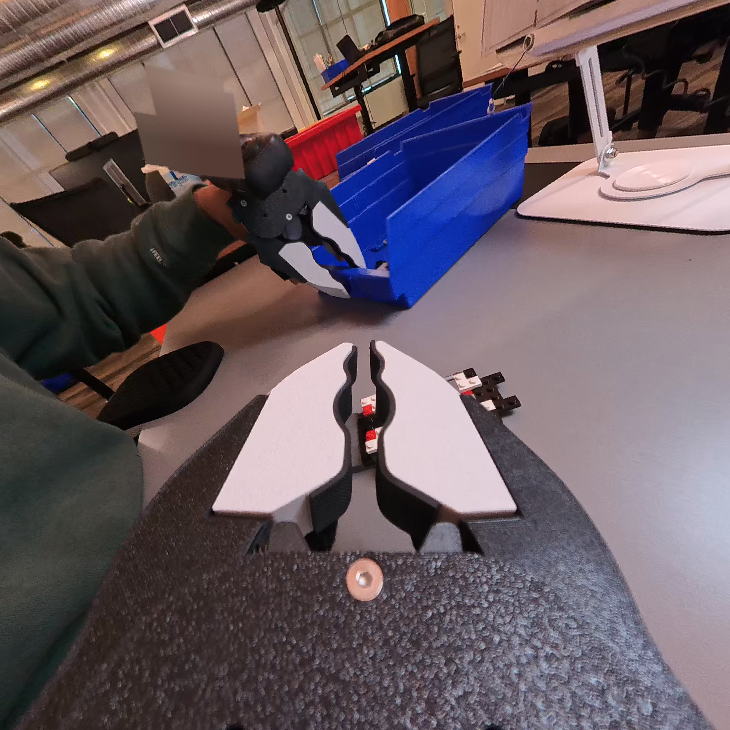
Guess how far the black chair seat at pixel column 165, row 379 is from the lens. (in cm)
~40.5 centimeters

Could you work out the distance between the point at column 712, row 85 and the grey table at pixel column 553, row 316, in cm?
~308.9 centimeters

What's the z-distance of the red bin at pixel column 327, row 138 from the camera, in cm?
~76.8 centimeters

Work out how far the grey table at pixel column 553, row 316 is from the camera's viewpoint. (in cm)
~25.4 centimeters

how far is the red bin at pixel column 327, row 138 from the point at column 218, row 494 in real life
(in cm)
~92.2 centimeters

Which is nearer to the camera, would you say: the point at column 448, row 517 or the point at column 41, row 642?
the point at column 448, row 517

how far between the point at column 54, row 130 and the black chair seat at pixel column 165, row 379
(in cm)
~746.0 centimeters

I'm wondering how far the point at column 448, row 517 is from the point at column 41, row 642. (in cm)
~25.1 centimeters

